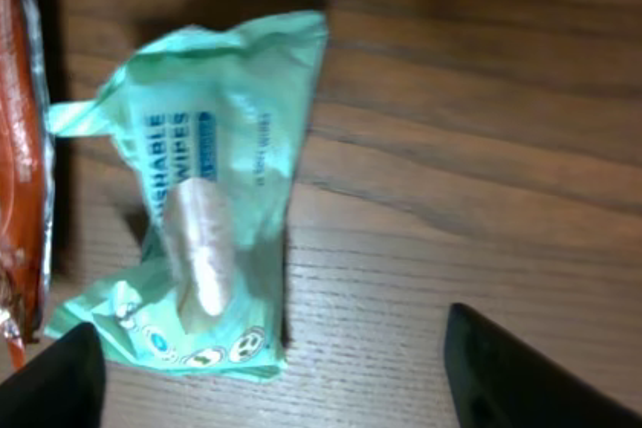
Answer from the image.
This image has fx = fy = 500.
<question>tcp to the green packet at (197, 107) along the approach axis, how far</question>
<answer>about 5.3 cm</answer>
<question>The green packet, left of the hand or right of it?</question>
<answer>left</answer>
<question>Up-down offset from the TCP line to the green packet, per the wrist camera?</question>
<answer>3.3 cm up</answer>
